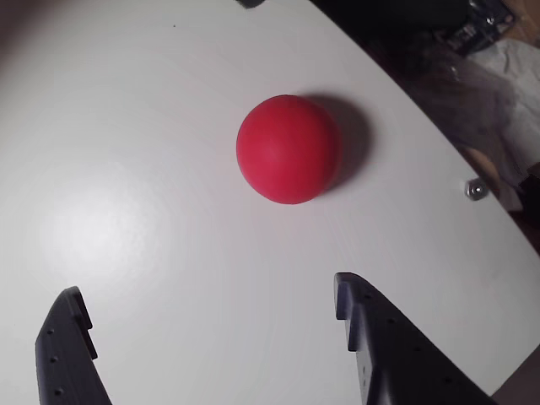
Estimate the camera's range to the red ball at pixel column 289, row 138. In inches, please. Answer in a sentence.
The z-distance from the camera to the red ball at pixel column 289, row 138 is 9.0 in.
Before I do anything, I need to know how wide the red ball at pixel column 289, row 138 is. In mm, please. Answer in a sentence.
The red ball at pixel column 289, row 138 is roughly 57 mm across.
